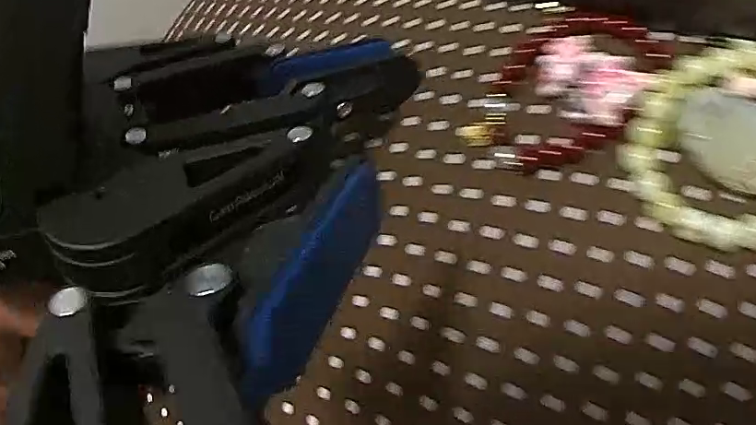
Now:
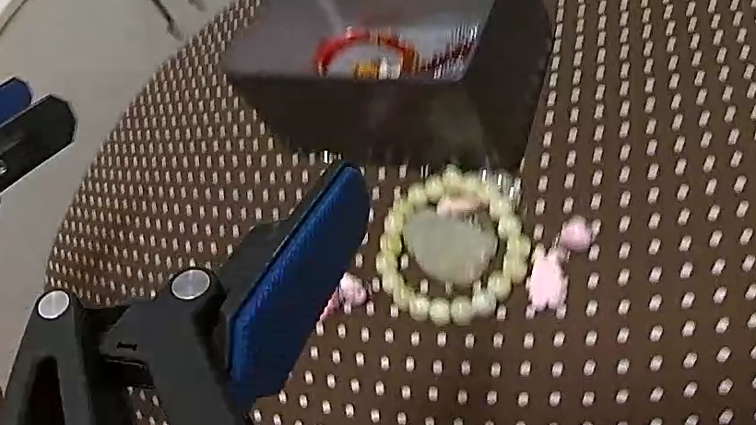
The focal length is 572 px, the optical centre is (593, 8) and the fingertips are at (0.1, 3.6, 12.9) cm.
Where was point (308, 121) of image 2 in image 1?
out of view
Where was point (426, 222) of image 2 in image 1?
[708, 104]
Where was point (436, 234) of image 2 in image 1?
[723, 122]
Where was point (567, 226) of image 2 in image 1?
out of view
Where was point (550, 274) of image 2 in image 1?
out of view
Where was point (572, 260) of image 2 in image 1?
out of view
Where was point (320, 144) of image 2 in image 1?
out of view
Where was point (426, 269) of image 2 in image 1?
[707, 169]
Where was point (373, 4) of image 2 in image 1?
out of view
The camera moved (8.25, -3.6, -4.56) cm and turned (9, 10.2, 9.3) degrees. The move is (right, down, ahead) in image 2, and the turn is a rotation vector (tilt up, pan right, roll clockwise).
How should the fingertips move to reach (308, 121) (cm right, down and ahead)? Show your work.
In image 1: out of view, so can't triangulate
Estimated depth: about 24.4 cm
Right of the camera: about -13.6 cm
Down from the camera: about 5.4 cm
Offset = (right, down, depth) - fingertips = (-13.6, 5.4, 24.4) - (0.1, 3.6, 12.9) = (-13.7, 1.8, 11.5) cm
Between the fingers? no
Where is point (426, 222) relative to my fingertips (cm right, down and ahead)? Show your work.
In image 1: (708, 104)
Lens distortion: too large to triangulate
Estimated depth: about 22.3 cm
Right of the camera: about -7.1 cm
Down from the camera: about 9.1 cm
Offset = (right, down, depth) - fingertips = (-7.1, 9.1, 22.3) - (0.1, 3.6, 12.9) = (-7.2, 5.5, 9.4) cm
Between the fingers? no
